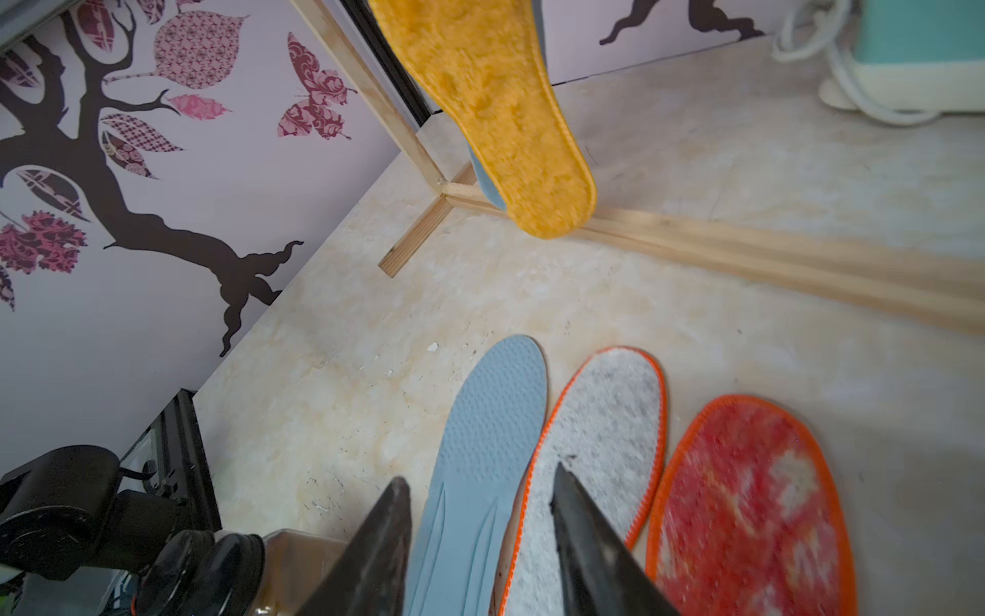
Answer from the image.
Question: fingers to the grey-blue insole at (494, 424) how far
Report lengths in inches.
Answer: 7.0 inches

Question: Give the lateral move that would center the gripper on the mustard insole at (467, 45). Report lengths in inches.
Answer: Left 0.4 inches

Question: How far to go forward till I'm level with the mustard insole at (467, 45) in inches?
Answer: 7.1 inches

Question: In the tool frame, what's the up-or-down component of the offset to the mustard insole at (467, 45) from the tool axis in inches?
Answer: Up 4.7 inches

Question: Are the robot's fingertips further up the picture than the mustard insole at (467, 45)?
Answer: No

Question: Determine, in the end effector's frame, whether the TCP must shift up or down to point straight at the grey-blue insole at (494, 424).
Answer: Down

